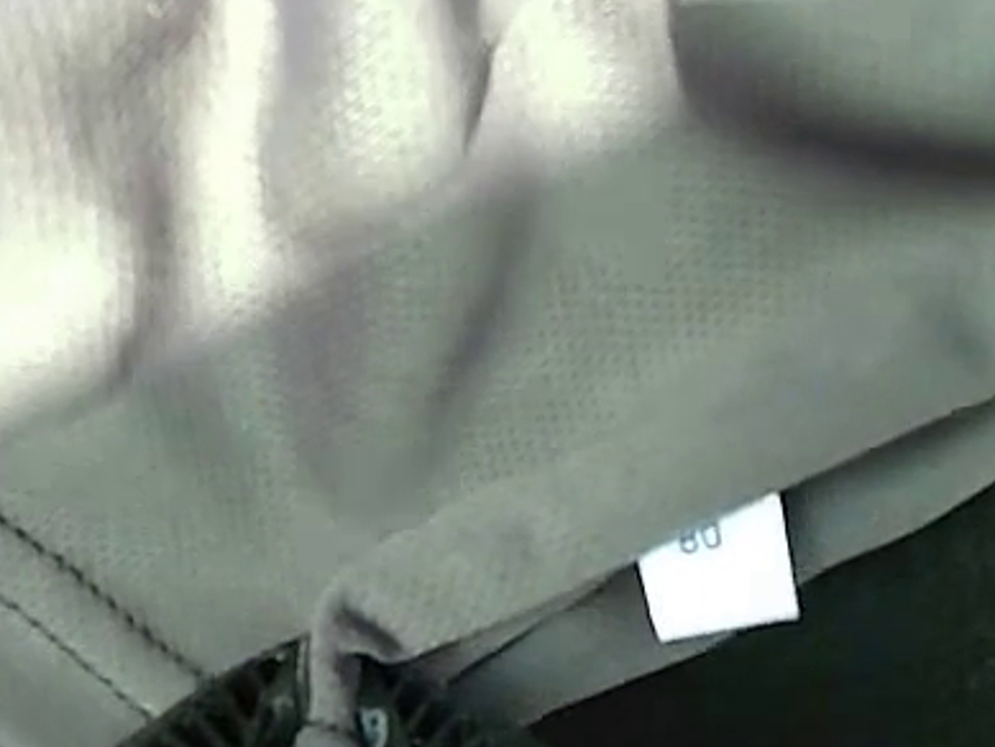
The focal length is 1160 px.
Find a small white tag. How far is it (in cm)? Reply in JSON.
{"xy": [684, 576], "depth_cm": 13.2}
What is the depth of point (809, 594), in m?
0.148
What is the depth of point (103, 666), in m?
0.129
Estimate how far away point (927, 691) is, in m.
0.162
